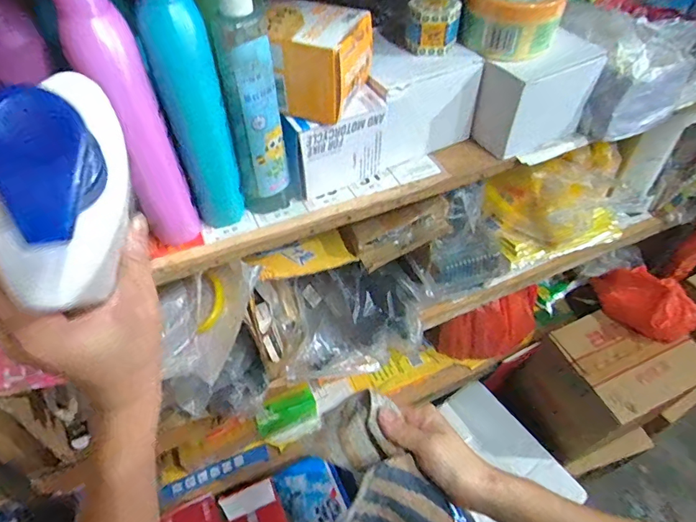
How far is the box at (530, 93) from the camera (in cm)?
48.4
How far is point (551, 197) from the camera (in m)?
0.67
